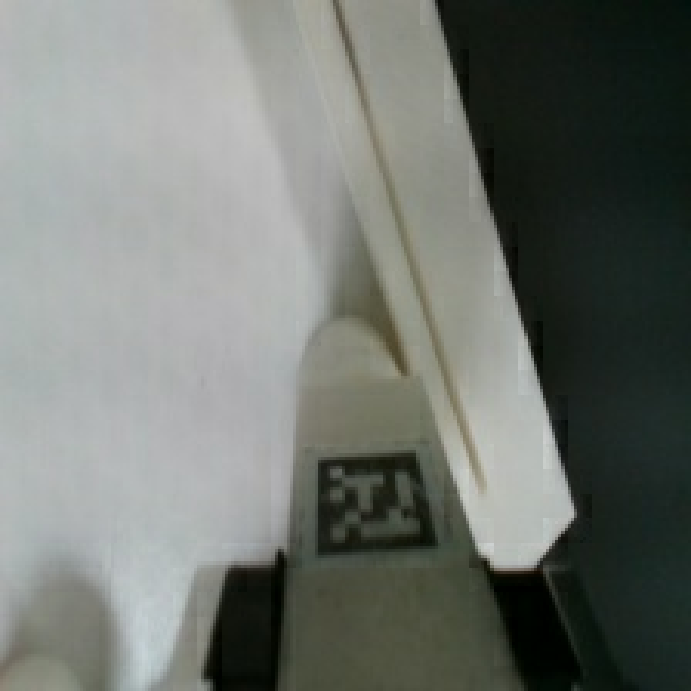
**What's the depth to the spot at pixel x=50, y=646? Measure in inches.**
Approximately 5.9 in.

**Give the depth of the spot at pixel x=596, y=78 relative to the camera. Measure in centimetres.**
That's 15.3 cm.

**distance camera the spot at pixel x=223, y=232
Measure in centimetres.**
The camera is 14.2 cm from the spot at pixel x=223, y=232.

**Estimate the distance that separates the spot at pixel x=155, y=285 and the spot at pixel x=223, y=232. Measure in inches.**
Best guess: 0.8 in.

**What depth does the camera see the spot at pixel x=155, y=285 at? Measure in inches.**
Around 5.6 in.

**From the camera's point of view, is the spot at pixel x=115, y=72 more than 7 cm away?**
yes

